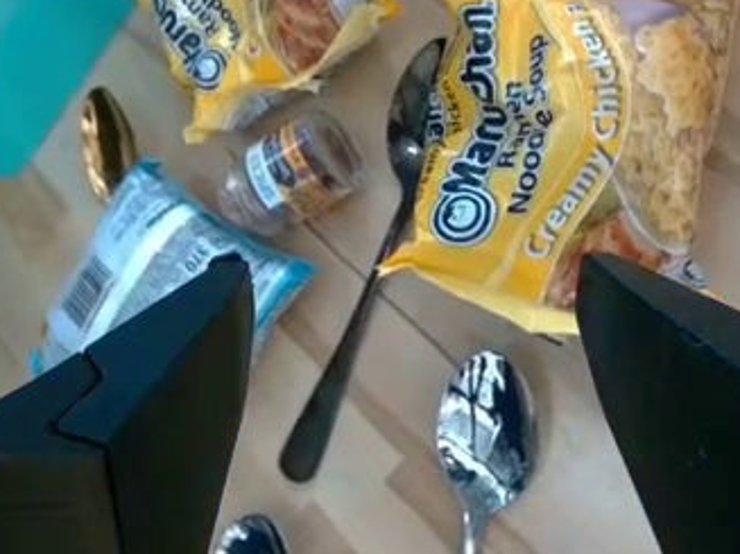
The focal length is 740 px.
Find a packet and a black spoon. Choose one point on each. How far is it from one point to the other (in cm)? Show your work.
Packet: pixel (584, 62), depth ≈ 24.8 cm
Black spoon: pixel (304, 453), depth ≈ 32.6 cm
Difference across the image ≈ 19.0 cm
Depth difference = 32.6 − 24.8 = 7.8 cm
Straight-line distance = √(difference across the image² + depth difference²) = √(19.0² + 7.8²) = 20.5 cm
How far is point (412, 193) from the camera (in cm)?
32.5
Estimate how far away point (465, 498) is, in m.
0.28
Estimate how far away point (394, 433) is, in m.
0.31
